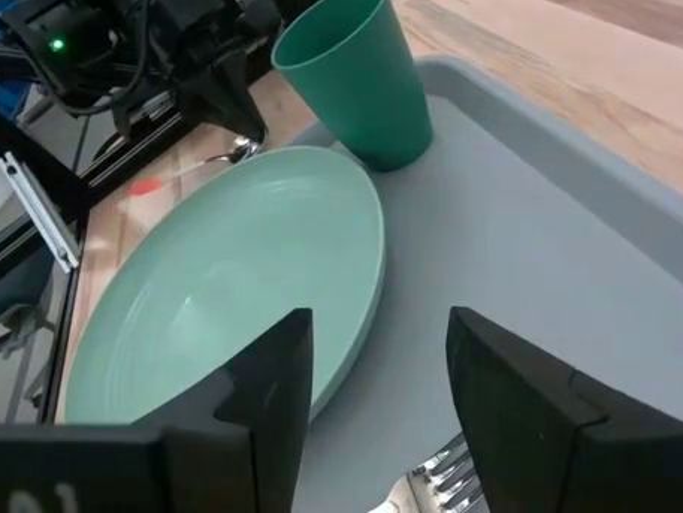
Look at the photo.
The cup at <344, 63> appears at a camera distance of 26.7cm.
For a straight-on approach to the cup at <344, 63>, shift the end effector 0.6cm to the left and 5.8cm up.
Horizontally, the plate at <266, 249> is offset from the gripper to the left.
Looking down the gripper's axis, the fingertips are behind the plate at <266, 249> by 24.0cm.
